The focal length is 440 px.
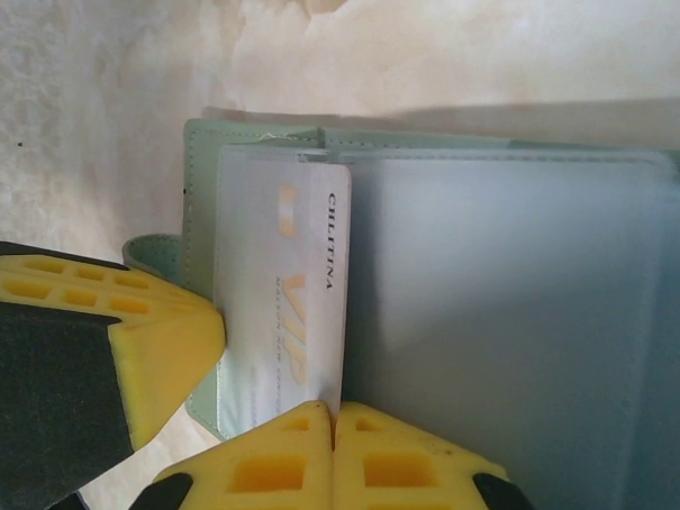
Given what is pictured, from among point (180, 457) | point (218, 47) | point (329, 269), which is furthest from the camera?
point (180, 457)

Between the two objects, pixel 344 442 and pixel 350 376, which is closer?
pixel 344 442

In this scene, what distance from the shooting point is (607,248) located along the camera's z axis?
0.061 m

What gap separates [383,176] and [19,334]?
0.083m

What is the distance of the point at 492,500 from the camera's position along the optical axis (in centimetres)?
5.7

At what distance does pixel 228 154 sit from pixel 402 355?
7.5 cm

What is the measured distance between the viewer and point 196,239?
0.141 metres

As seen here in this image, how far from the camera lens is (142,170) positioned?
17.6 centimetres

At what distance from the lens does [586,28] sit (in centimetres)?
6.8

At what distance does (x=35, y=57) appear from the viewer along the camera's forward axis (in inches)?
10.13

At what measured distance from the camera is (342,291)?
0.088 meters

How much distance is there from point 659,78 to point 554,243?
0.027 meters

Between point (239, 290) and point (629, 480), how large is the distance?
0.094 m

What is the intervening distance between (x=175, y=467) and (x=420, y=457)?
0.038 metres

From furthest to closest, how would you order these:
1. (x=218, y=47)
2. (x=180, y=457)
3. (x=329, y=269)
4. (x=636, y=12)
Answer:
(x=180, y=457), (x=218, y=47), (x=329, y=269), (x=636, y=12)

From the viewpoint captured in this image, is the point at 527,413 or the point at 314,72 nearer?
the point at 527,413

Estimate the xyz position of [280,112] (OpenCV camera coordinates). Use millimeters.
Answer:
(-16, -38, 117)

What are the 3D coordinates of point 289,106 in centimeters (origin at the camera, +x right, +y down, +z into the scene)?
(-1.3, -3.8, 11.4)

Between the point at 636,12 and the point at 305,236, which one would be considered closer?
the point at 636,12

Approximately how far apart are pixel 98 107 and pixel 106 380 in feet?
0.490

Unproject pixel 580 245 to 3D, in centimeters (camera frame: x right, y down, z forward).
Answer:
(3.4, -0.1, 6.3)

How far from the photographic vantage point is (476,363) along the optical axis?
0.247 feet

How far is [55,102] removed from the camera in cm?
24.0
